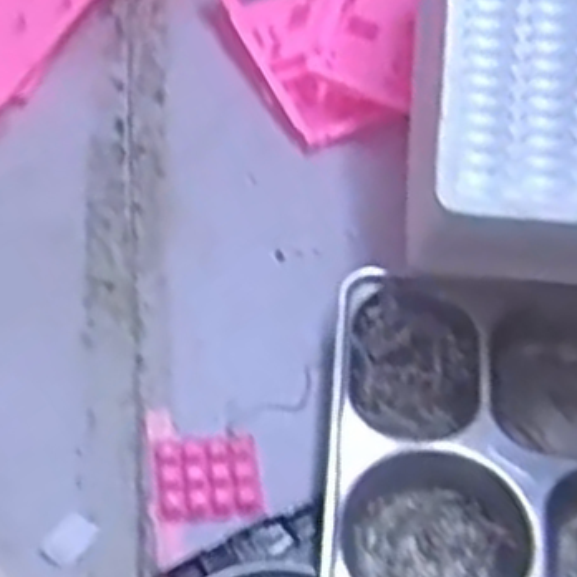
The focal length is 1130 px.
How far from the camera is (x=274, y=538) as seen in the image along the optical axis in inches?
24.24

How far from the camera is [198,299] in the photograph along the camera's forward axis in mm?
704

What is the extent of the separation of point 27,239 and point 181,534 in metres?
0.223

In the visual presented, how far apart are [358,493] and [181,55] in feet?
1.204

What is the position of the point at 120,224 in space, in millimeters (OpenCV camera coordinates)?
(-109, -41, 727)

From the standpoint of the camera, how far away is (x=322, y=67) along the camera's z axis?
786 millimetres

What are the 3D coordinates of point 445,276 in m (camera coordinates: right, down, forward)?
(0.094, -0.007, 0.692)

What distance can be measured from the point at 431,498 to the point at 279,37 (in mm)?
357

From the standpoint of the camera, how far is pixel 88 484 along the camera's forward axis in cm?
61.8

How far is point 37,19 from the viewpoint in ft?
2.582

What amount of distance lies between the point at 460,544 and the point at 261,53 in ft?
1.228

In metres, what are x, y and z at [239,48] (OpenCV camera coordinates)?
(-0.035, -0.170, 0.811)

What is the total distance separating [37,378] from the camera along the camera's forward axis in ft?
2.142

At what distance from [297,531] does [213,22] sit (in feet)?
1.343

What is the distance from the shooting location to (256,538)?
61.5cm

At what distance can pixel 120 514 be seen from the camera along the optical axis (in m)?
0.608

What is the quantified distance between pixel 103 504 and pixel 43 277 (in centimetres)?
15.8

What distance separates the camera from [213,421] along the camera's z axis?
2.148ft
